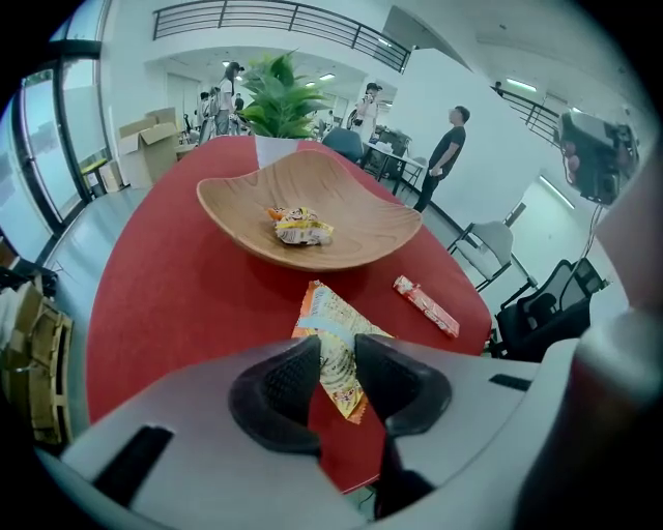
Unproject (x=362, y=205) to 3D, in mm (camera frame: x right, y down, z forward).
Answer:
(48, -96, 255)

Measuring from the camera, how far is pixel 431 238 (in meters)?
0.36

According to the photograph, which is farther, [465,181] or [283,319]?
[465,181]

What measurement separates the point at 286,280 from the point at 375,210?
0.17 metres

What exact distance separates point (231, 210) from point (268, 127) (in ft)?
0.75

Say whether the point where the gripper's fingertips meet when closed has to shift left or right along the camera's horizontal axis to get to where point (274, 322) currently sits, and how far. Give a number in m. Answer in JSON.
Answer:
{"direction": "left", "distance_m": 0.069}

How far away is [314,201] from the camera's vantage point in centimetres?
26.9

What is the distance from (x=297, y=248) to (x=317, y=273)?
0.141ft

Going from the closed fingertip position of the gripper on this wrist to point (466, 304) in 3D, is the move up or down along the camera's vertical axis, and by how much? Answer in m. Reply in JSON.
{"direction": "down", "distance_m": 0.029}

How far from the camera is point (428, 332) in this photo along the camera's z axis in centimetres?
18.5

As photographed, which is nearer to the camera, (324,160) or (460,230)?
(324,160)

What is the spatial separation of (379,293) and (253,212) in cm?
21.1

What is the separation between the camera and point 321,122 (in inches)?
122.53

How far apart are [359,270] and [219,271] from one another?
7.40 inches

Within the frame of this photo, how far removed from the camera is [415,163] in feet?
5.27

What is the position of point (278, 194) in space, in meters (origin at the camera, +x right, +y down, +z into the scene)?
(-0.092, -0.112, 0.239)

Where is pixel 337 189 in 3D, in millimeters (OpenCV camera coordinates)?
(6, -131, 270)

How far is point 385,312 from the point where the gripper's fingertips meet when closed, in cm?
10.1

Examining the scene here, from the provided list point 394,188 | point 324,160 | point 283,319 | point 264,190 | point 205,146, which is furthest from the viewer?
point 394,188

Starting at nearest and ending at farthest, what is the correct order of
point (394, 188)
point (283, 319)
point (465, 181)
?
1. point (283, 319)
2. point (394, 188)
3. point (465, 181)

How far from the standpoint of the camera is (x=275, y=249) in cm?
18.7

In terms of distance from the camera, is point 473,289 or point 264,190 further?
point 473,289

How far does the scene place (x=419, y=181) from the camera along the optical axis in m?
3.17

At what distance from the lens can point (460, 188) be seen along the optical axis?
2.45 meters

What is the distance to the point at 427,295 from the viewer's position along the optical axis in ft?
0.75

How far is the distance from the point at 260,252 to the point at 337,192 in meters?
0.21

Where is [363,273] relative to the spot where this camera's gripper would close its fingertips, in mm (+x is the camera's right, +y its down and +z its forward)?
(34, -36, 114)
